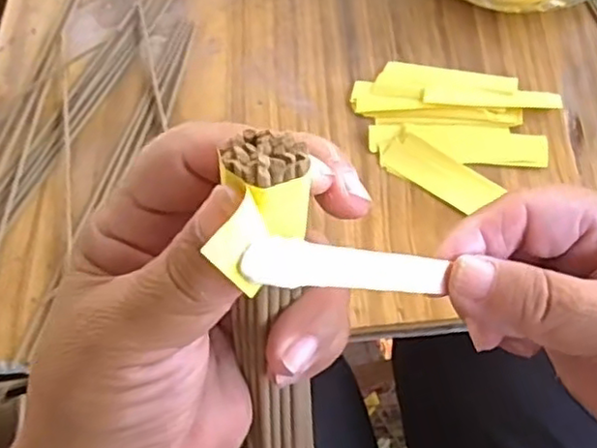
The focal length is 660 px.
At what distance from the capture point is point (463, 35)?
557 millimetres

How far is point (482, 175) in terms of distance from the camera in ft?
1.626

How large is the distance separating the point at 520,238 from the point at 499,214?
0.010 metres

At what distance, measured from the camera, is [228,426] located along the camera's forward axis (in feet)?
0.689

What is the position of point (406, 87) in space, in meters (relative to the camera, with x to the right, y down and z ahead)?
(0.091, -0.113, 0.535)

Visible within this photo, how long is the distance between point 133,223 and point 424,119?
370 millimetres

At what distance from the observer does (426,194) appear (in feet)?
1.646

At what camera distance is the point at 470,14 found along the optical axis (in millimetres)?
564

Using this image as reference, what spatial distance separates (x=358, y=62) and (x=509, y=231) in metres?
0.399

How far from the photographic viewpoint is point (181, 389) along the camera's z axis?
18.5 cm

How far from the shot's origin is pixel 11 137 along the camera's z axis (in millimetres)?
593

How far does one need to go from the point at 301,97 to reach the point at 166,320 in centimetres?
41.2

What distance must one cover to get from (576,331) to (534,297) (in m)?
0.015

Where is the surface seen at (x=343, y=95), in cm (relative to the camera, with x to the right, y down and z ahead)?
(4.0, -10.9, 55.3)

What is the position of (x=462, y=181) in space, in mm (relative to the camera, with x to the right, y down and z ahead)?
(128, -33, 497)

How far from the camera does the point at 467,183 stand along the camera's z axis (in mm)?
496

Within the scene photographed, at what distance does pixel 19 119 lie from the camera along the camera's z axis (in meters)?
0.602
